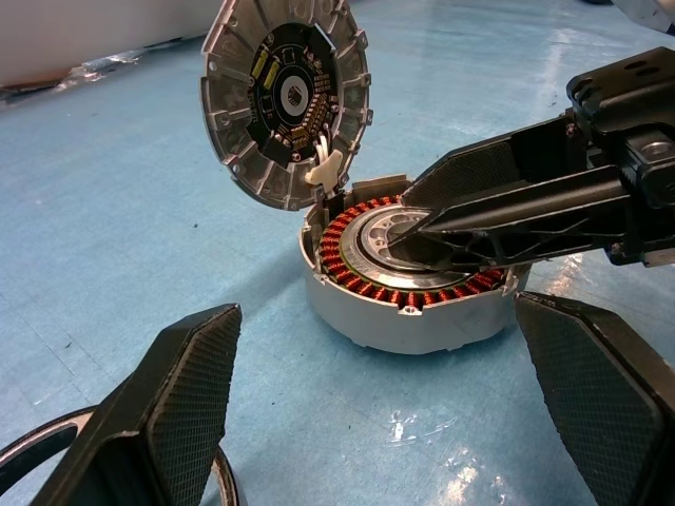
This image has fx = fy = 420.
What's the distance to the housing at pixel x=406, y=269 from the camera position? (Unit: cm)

The housing at pixel x=406, y=269 sits about 15.6 centimetres away.

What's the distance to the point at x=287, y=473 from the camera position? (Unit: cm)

The point at x=287, y=473 sits about 13.2 centimetres away.

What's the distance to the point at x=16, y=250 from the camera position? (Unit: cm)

The point at x=16, y=250 sits about 22.6 centimetres away.

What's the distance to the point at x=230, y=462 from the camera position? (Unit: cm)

The point at x=230, y=462 sits about 13.5 centimetres away.

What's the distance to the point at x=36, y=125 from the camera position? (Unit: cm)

The point at x=36, y=125 sits about 37.3 centimetres away.

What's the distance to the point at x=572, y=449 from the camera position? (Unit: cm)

The point at x=572, y=449 sits about 8.2 centimetres away.

